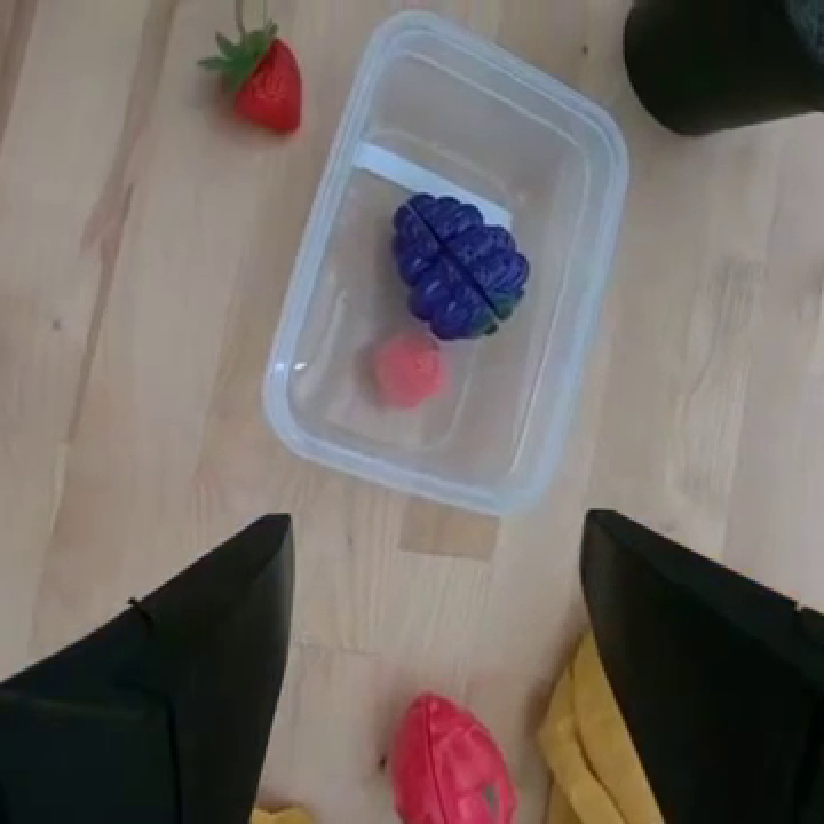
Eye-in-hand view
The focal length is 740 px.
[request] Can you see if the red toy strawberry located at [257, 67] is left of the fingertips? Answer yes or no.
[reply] yes
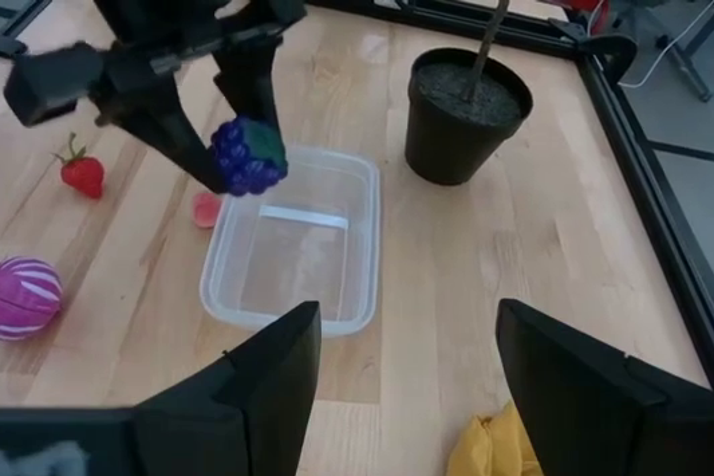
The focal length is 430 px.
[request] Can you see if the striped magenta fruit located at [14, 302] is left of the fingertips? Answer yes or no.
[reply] yes
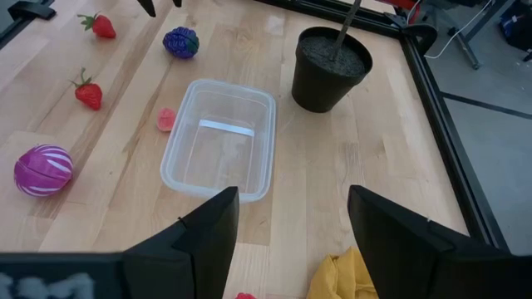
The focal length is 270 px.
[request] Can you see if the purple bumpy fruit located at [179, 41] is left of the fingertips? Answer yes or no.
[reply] yes
